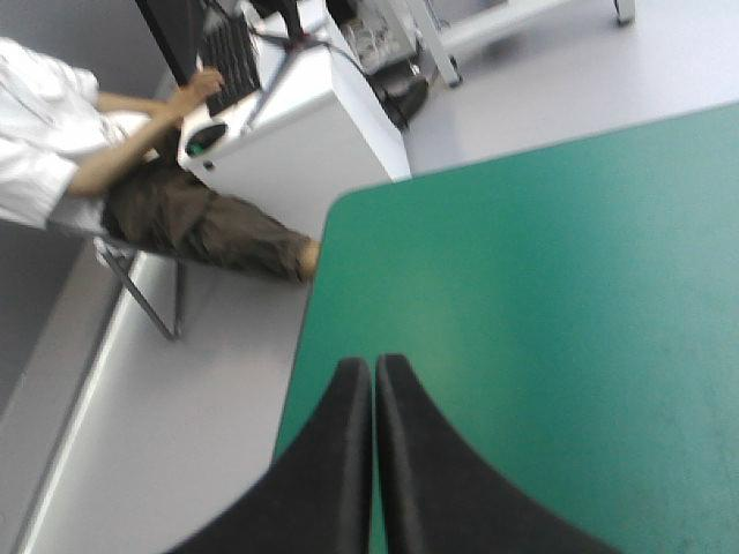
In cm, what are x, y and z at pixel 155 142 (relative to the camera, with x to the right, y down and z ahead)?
(-51.3, -26.0, 140.6)

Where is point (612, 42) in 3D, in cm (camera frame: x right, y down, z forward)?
(67.4, -56.3, 157.0)

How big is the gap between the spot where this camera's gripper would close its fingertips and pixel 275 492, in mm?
50

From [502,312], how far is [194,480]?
1.332 metres

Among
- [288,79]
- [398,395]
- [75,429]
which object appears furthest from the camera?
[75,429]

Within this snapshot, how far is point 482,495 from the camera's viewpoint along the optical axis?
0.069m

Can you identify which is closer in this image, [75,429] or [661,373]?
[661,373]

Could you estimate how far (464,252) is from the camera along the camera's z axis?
0.537 metres

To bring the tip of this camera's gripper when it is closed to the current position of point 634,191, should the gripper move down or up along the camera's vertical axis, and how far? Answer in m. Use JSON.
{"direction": "up", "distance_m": 0.082}

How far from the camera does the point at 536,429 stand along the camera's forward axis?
41.5cm

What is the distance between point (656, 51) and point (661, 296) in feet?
4.226

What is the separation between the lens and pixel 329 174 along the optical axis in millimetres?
1420

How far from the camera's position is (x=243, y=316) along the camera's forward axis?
180.2 centimetres

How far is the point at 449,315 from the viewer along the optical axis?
1.642ft

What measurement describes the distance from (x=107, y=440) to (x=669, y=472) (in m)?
1.757

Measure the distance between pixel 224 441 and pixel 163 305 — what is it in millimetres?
623

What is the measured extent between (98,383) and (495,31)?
168.8 cm

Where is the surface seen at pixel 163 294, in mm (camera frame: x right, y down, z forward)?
(-709, 163, 2016)

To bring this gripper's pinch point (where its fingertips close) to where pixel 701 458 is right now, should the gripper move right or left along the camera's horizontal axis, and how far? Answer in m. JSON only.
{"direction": "right", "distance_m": 0.209}

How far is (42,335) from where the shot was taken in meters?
2.186

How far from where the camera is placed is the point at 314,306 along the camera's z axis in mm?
571

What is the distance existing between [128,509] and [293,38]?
4.348ft

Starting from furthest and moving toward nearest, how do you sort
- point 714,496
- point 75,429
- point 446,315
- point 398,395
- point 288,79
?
point 75,429
point 288,79
point 446,315
point 714,496
point 398,395

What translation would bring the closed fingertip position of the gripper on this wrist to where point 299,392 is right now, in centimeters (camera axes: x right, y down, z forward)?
(-6.0, 9.9, 39.3)

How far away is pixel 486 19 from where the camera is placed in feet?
5.532

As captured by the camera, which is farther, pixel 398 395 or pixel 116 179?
pixel 116 179
